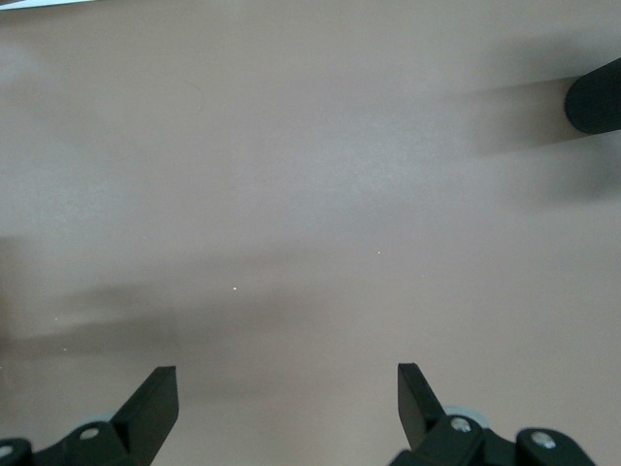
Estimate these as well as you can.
Judging from the image, how far is point x=355, y=298 from point x=442, y=131, in metres? Roughly is fine. Format: JSON
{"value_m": 0.30}
Judging from the image, how far is point x=602, y=328 from point x=453, y=335, in metres? Roughly is fine. Format: JSON
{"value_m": 0.25}
Judging from the image, how far is point x=467, y=267 from point x=184, y=96, in metres? Roughly is fine. Format: JSON
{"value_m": 0.54}
For this image, determine the depth of point x=355, y=298. I need it in metres. Roughly is fine. Format: JSON
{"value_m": 0.62}
Depth estimate for point x=602, y=328, please. I need it in metres. Roughly is fine. Format: JSON
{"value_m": 0.62}
